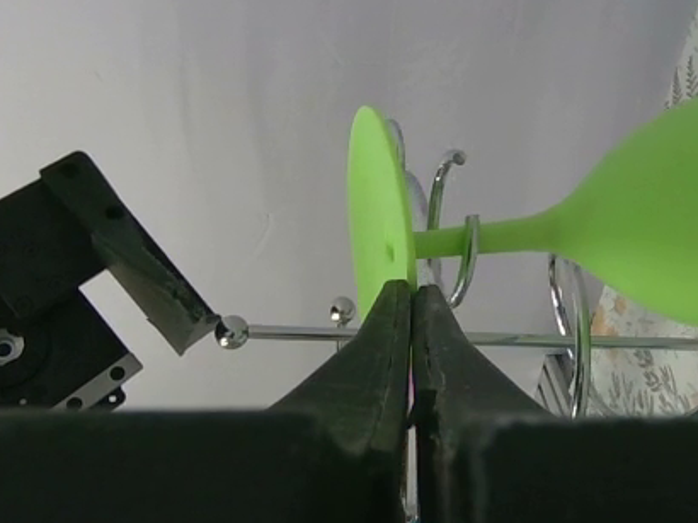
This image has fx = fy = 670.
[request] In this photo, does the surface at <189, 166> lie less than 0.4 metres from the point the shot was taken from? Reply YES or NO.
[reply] NO
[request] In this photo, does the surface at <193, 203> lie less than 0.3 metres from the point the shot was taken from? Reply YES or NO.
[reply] NO
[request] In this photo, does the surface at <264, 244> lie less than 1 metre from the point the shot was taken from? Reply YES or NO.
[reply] YES
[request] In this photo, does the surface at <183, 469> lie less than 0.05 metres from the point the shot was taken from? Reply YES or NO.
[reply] YES
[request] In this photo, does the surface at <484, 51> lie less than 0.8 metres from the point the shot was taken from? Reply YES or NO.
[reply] YES
